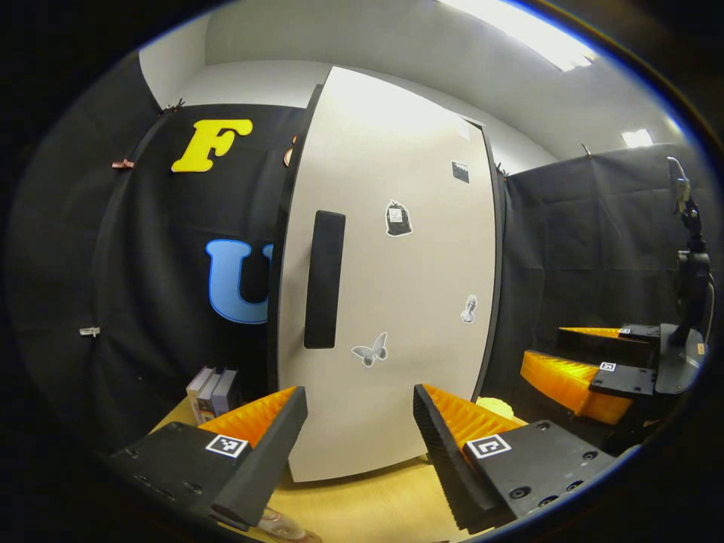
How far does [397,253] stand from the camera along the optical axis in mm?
348

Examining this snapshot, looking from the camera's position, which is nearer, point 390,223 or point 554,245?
point 390,223

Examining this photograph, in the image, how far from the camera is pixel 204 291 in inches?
25.53

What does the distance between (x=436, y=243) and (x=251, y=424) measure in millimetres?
356

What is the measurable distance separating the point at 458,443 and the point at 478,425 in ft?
0.058

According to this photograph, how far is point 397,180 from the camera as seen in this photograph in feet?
1.163

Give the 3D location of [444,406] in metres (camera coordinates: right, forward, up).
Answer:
(0.046, 0.108, -0.084)

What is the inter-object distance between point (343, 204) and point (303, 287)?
0.143 meters

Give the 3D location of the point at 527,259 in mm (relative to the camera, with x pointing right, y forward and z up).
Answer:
(862, 1043, 72)

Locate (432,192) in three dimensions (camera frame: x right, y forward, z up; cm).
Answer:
(11.8, 37.1, 14.9)

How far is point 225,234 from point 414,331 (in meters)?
0.667

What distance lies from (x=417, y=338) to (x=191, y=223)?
780mm

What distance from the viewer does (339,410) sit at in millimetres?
311

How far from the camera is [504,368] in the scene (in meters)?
0.989

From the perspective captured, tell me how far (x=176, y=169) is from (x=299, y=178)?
73.6 centimetres

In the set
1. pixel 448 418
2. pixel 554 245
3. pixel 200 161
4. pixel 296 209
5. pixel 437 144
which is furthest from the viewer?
pixel 554 245

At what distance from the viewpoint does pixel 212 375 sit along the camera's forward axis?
0.439m

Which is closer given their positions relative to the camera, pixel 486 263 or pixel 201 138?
pixel 486 263

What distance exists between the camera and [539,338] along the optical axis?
2.911 feet

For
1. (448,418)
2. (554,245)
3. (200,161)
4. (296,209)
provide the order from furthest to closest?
(554,245)
(200,161)
(296,209)
(448,418)

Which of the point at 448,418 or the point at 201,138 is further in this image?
the point at 201,138

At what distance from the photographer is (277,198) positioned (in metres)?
0.755

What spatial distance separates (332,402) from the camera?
1.013 ft
